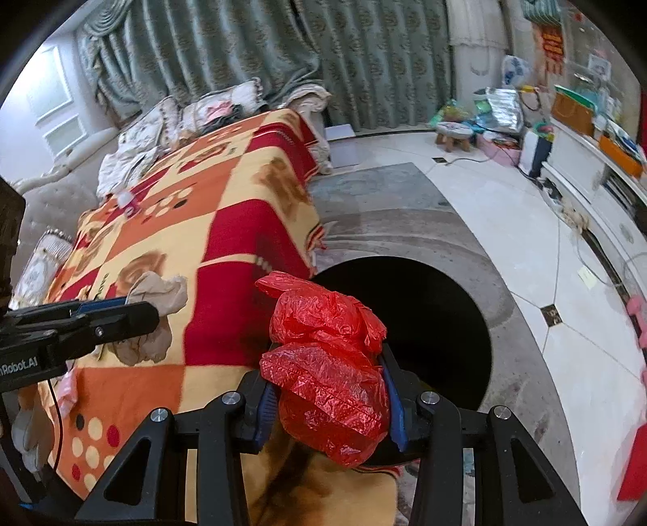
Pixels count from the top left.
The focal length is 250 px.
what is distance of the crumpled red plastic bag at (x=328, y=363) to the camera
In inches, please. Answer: 3.5 in
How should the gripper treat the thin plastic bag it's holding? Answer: Keep a gentle, steady grip so the thin plastic doesn't tear, and open the jaws fully to let it go.
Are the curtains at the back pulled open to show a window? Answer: No, the patterned curtains hang closed across the back wall.
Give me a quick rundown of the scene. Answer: It's a bedroom with a patterned blanket over a bed on the left and pale floor tiles on the right. A gripper in the foreground is holding something over a round black opening, with a rug on the floor around it. White furniture and assorted clutter line the right side.
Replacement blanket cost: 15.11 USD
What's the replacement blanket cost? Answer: The replacement blanket costs 15.11 USD.
